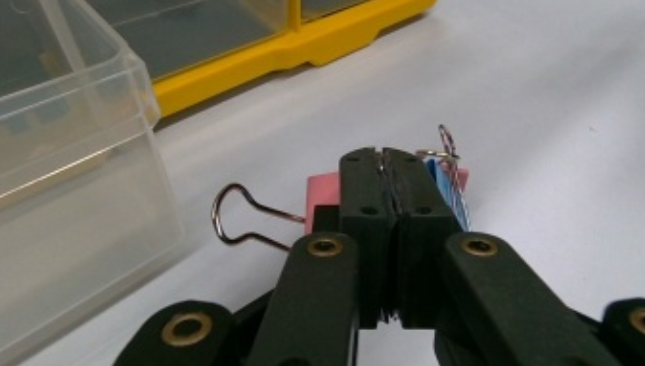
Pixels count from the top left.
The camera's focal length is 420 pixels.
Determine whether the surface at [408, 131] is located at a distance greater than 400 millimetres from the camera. No
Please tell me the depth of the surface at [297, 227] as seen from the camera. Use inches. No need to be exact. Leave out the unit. 8
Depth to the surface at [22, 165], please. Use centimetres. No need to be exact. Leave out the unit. 9
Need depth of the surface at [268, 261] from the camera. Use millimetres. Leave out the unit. 179
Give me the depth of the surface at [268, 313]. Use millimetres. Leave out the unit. 61
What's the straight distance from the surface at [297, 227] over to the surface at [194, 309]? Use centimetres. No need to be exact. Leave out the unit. 13
